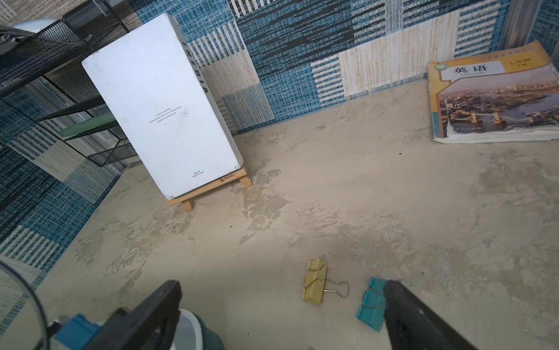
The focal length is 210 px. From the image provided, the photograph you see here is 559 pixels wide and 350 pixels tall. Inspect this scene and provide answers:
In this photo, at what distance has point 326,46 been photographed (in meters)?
0.519

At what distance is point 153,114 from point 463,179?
1.754ft

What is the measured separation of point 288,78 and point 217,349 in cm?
55.5

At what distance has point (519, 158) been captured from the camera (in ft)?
1.027

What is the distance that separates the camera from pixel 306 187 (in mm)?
428

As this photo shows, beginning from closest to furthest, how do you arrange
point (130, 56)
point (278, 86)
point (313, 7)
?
point (130, 56)
point (313, 7)
point (278, 86)

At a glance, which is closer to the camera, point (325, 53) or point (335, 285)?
point (335, 285)

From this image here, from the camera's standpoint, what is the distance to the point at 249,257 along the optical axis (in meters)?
0.374

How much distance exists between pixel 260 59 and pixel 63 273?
0.707m

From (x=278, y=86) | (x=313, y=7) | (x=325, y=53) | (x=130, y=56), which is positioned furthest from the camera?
(x=278, y=86)

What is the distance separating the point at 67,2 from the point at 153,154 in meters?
0.417

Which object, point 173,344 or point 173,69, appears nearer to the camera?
point 173,344

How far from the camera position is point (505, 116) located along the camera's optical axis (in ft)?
1.141

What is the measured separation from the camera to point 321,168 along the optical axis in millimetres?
447

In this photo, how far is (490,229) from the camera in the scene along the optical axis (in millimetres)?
270

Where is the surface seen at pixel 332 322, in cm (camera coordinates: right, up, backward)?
(6.7, -17.4, -27.1)

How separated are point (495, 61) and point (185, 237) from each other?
746 mm

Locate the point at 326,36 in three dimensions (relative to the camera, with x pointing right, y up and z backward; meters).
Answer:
(0.113, 0.308, -0.505)

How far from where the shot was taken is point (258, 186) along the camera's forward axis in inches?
18.96

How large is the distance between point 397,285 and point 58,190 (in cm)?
93.7

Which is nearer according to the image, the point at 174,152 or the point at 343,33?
the point at 174,152

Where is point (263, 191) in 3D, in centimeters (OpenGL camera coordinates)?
(-3.6, -3.4, -46.6)

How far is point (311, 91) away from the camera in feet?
1.949
